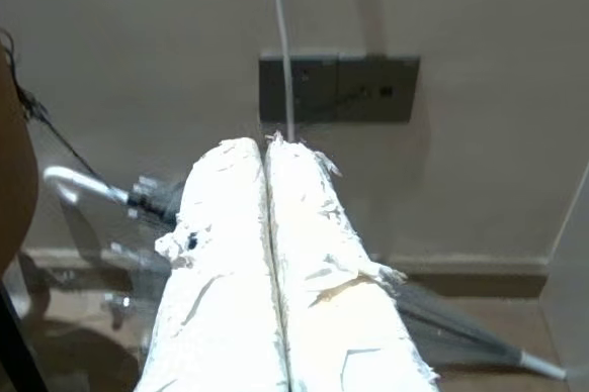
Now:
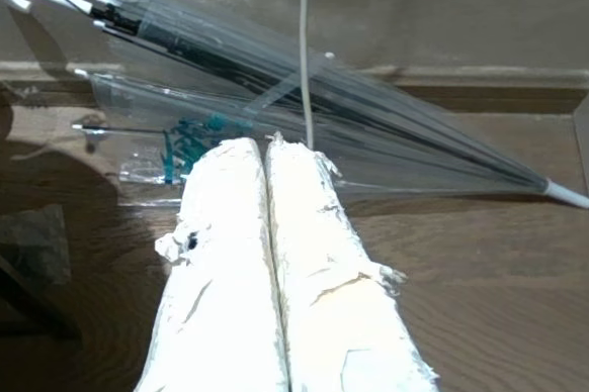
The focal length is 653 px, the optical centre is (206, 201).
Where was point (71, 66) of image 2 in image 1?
[105, 253]
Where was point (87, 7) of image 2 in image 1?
[125, 197]
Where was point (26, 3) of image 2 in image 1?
[75, 197]
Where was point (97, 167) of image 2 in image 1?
[121, 342]
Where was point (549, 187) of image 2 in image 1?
[523, 357]
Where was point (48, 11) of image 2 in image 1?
[91, 204]
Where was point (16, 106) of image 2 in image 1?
[54, 290]
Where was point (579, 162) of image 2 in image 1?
[550, 340]
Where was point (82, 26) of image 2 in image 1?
[118, 217]
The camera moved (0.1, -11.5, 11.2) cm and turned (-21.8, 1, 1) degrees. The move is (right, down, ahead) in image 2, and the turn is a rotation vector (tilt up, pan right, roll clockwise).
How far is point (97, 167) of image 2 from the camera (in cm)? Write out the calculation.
In image 1: (121, 342)
Lens distortion: small
With the camera's turn undone = (121, 342) rotated by (21.8, -1, -1) degrees = (110, 92)
Shift in y = 92 - 167 = -75 px
Pixels from centre = 92 - 201 = -109 px
Depth = (focal length * move down - pixels from centre * move ahead) / shift = (653 * (-11.5) - (-109) * 11.2) / (-75) = (-7509.5 - (-1220.8)) / (-75) = -6288.7 / (-75) = 83.8 cm
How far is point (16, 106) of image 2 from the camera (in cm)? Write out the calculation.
In image 1: (54, 290)
Lens distortion: small
With the camera's turn undone = (54, 290) rotated by (21.8, -1, -1) degrees = (38, 40)
Shift in y = 40 - 106 = -66 px
Pixels from centre = 40 - 201 = -161 px
Depth = (focal length * move down - pixels from centre * move ahead) / shift = (653 * (-11.5) - (-161) * 11.2) / (-66) = (-7509.5 - (-1803.2)) / (-66) = -5706.3 / (-66) = 86.5 cm
